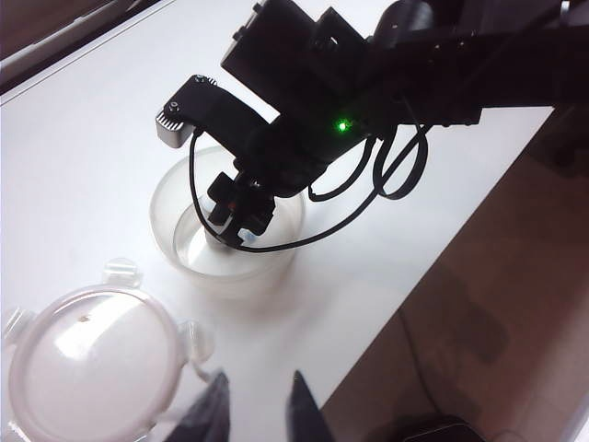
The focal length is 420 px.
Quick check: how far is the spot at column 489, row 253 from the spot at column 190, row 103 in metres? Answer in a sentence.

Going straight from the spot at column 489, row 253 to the spot at column 190, row 103 covers 1.192 meters.

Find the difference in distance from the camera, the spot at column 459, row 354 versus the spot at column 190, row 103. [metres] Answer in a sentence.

The camera's distance to the spot at column 459, row 354 is greater than its distance to the spot at column 190, row 103 by 0.821 meters.

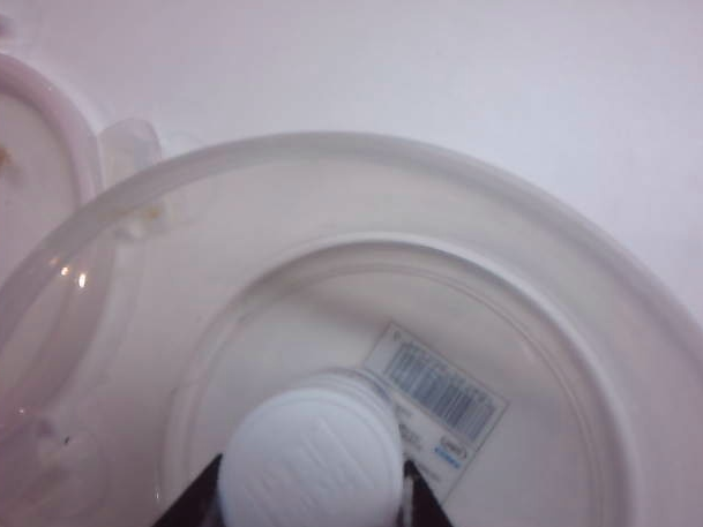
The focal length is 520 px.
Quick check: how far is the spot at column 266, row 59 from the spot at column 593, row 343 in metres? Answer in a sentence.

Going straight from the spot at column 266, row 59 to the spot at column 593, row 343 covers 0.141 meters.

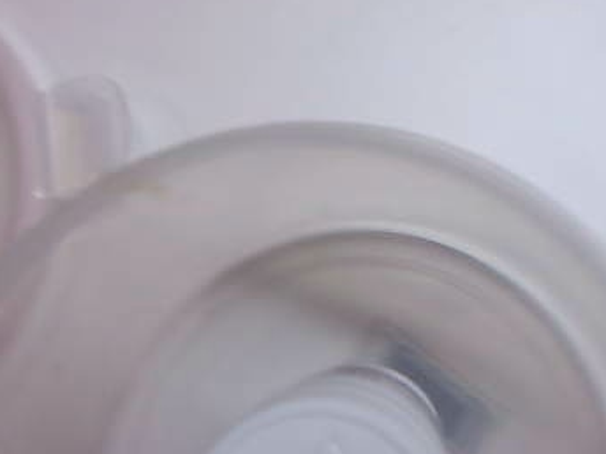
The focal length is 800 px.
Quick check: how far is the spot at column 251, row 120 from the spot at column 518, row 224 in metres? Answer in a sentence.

Going straight from the spot at column 251, row 120 to the spot at column 518, row 224 covers 0.085 meters.

